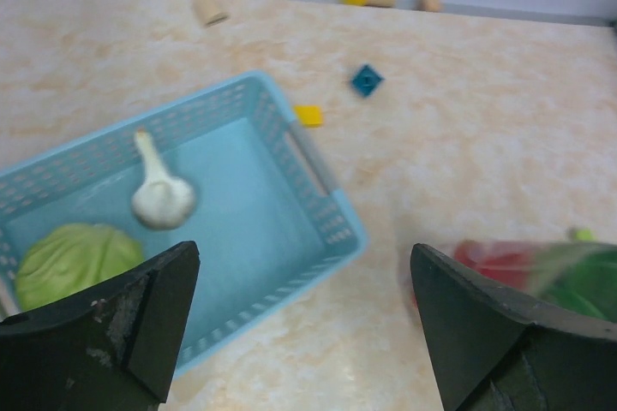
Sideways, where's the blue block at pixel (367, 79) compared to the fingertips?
8 cm to the right
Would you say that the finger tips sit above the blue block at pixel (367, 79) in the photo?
No
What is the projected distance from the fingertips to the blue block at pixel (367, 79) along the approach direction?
About 35 cm
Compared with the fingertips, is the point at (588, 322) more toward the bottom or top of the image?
Bottom
